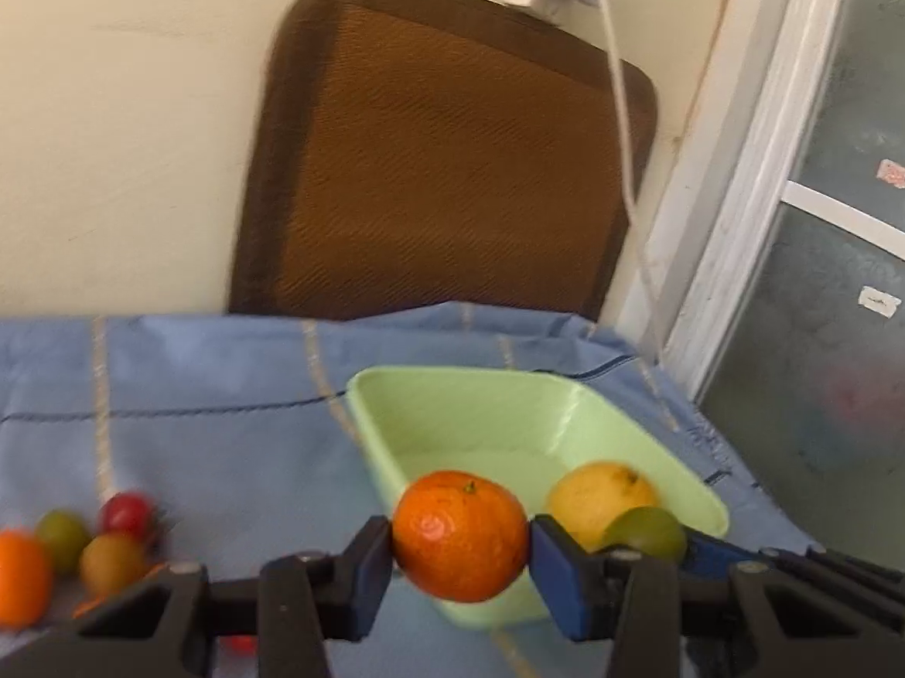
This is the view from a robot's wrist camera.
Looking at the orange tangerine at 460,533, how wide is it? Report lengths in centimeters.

3.4

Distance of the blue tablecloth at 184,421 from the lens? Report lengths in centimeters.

32.1

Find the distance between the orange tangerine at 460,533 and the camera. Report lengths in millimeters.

134

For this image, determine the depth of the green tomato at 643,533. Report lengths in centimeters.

18.4

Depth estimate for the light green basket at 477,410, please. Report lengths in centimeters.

36.5

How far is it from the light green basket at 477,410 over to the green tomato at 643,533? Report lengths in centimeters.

19.3

